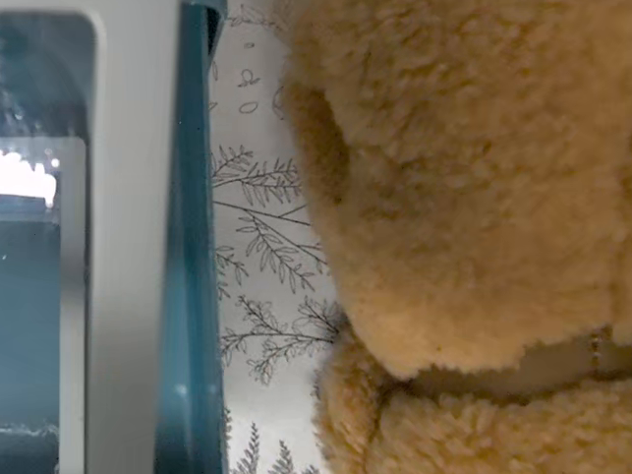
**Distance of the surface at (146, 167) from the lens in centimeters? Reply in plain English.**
It's 7.1 centimetres away.

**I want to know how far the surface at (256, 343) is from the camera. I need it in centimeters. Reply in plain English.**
It's 28.6 centimetres away.

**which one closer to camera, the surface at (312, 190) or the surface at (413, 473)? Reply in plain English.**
The surface at (413, 473) is the nearer one.

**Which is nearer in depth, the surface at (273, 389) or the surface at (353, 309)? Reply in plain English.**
The surface at (353, 309) is the nearer one.

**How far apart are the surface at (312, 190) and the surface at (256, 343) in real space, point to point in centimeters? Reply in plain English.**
approx 6.7 centimetres

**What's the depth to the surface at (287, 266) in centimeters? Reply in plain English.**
Around 29.4 centimetres.

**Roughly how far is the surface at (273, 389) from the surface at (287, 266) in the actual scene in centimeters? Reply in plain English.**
Best guess: 4.9 centimetres.

